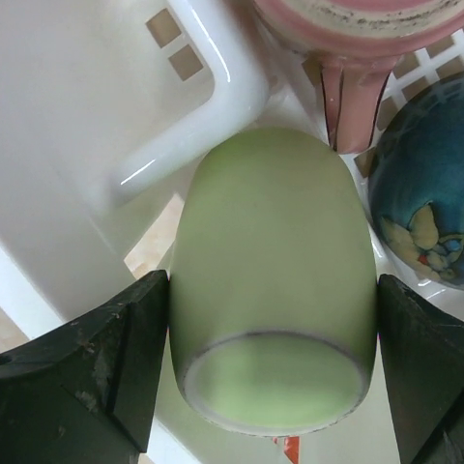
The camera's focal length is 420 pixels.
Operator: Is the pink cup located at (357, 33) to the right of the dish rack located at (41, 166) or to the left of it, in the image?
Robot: Right
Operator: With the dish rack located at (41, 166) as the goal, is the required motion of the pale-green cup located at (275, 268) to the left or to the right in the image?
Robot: Left
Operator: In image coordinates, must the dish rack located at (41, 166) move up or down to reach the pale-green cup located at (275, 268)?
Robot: Down
